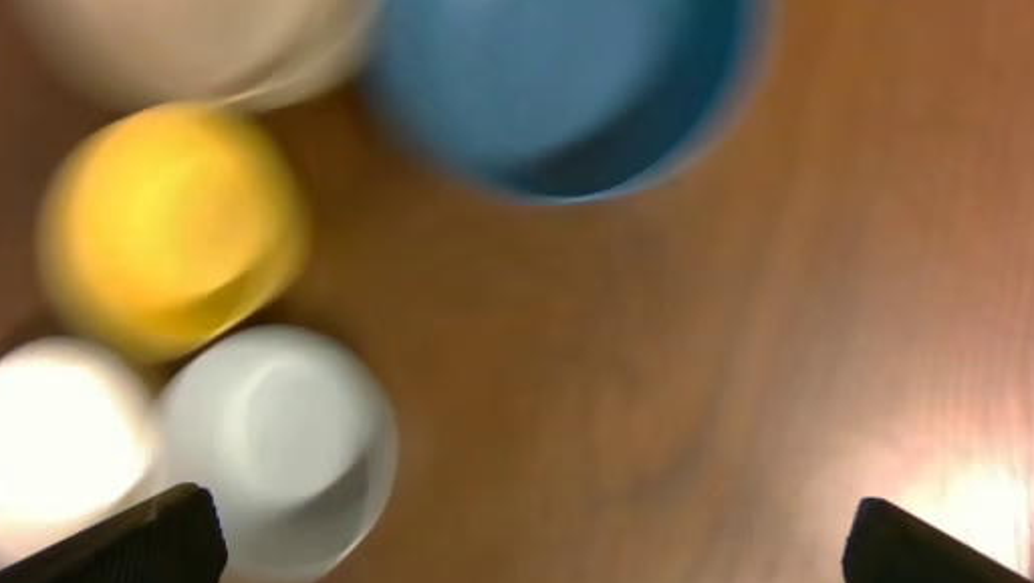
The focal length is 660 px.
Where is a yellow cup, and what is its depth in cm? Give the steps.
Pixel: (174, 243)
Edge pixels: (101, 132), (230, 325)
Apparent size = sqrt((230 - 101)^2 + (325 - 132)^2) = 232 px
Real size ≈ 12.5 cm
Depth = focal length * real size / apparent size = 660 * 12.5 / 232 = 35.6 cm
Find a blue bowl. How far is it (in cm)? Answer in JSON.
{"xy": [567, 57], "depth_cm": 33.9}
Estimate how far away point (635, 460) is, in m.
0.336
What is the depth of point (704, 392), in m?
0.330
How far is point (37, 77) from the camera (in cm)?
38.4
